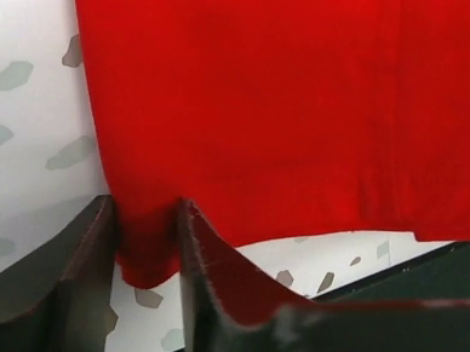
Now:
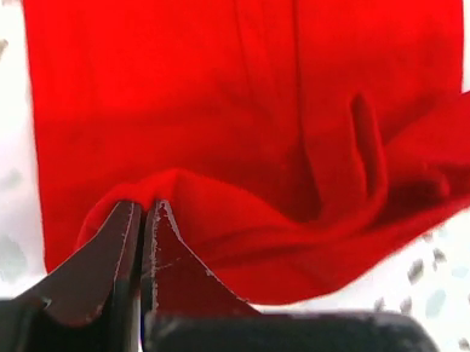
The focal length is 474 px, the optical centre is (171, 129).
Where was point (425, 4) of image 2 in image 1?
out of view
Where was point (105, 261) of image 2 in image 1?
on the gripper
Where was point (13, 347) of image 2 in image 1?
on the gripper
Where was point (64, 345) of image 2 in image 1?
on the gripper
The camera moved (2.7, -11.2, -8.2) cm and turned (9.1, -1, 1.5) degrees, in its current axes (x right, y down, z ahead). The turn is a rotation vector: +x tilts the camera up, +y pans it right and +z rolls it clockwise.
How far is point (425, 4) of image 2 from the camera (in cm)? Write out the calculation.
Same point in image 1: out of view, so can't triangulate
Depth by eye: about 26.4 cm
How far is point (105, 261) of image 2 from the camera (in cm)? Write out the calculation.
Same point in image 1: it moves with the camera, so can't triangulate
Depth by eye: about 9.2 cm
